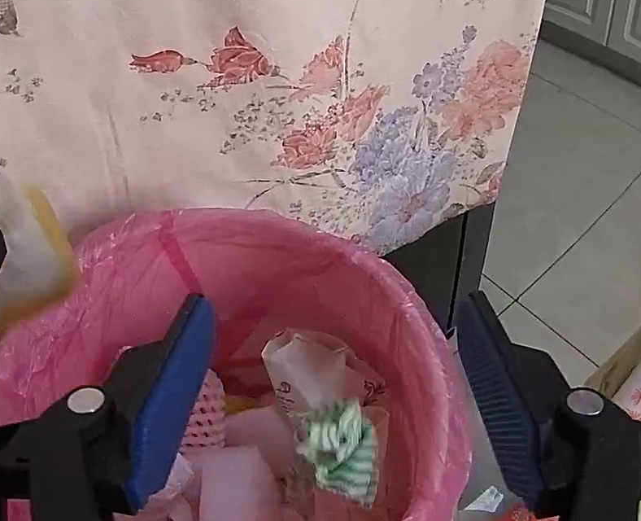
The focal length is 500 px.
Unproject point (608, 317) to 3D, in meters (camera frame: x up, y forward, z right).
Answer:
(-0.143, 0.952, 0.615)

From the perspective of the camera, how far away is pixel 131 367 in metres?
0.094

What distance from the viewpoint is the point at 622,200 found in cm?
114.1

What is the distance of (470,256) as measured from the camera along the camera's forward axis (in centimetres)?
78.3

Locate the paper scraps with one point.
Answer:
[325, 423]

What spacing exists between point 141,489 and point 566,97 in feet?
5.556

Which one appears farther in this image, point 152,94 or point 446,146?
point 446,146

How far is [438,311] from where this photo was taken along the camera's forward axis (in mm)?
852

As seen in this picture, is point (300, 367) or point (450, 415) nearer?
point (450, 415)

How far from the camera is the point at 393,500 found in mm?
282

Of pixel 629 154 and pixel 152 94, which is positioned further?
pixel 629 154

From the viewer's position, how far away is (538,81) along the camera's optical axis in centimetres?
150.6

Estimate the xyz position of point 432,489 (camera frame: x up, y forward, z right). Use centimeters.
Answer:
(-9.0, 17.6, 4.2)

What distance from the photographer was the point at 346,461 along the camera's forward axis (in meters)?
0.244

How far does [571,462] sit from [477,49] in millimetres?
470

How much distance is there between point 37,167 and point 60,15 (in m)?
0.098

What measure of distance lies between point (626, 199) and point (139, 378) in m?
1.357

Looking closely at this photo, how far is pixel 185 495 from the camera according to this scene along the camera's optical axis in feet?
0.901
